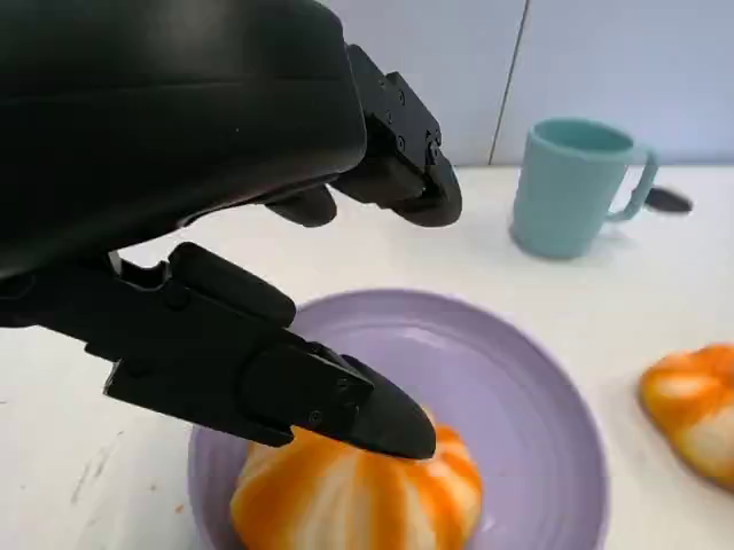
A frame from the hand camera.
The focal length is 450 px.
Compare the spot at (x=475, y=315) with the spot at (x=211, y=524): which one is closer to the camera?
the spot at (x=211, y=524)

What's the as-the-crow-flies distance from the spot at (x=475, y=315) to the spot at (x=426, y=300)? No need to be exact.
33 millimetres

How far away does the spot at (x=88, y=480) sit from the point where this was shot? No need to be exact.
220 millimetres

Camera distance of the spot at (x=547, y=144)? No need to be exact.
327 millimetres

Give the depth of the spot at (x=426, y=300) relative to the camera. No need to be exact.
298 millimetres

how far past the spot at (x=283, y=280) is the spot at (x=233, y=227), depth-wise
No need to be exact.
53 millimetres

